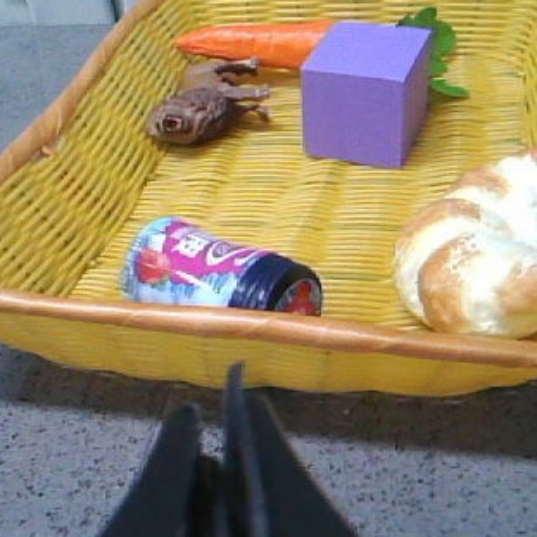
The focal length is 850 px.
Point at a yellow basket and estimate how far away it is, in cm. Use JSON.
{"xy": [261, 332], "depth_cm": 29.6}
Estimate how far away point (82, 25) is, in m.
0.804
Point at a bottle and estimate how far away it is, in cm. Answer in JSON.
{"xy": [218, 270], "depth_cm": 34.7}
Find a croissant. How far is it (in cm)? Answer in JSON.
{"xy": [494, 246], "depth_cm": 32.8}
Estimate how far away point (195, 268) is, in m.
0.353
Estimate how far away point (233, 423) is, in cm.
10.4
